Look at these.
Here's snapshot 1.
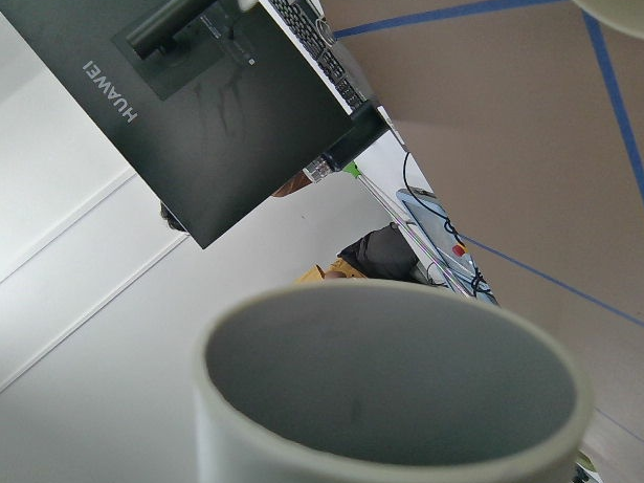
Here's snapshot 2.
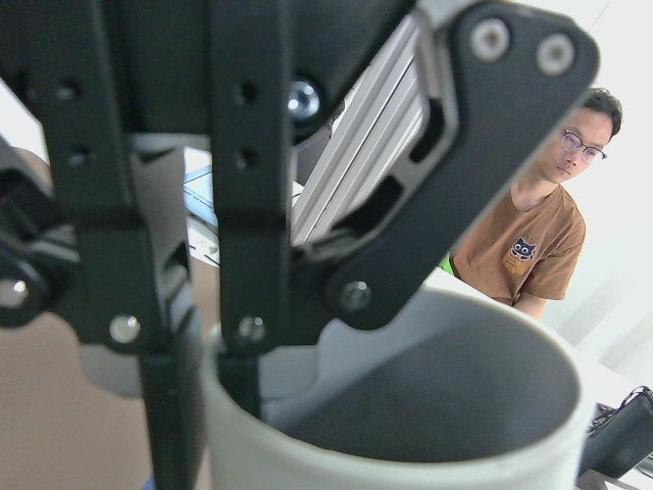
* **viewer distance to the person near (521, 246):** 146.7 cm
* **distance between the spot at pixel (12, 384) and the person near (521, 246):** 139.9 cm
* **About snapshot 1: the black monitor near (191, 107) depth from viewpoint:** 73.8 cm
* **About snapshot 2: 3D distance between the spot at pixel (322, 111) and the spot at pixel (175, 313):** 5.0 cm
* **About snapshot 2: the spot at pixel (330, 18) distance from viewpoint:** 7.4 cm
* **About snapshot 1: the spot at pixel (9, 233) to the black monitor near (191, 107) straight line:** 207.7 cm
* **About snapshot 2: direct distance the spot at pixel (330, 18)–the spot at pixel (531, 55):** 3.1 cm
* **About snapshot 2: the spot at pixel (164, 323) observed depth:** 9.2 cm
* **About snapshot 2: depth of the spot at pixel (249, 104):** 7.5 cm
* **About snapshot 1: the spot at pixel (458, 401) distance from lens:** 13.6 cm
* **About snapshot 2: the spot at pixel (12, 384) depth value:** 35.2 cm
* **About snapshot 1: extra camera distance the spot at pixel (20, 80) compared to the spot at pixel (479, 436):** 204.1 cm
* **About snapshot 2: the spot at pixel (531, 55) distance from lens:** 7.0 cm
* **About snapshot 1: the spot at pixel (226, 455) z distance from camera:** 8.5 cm
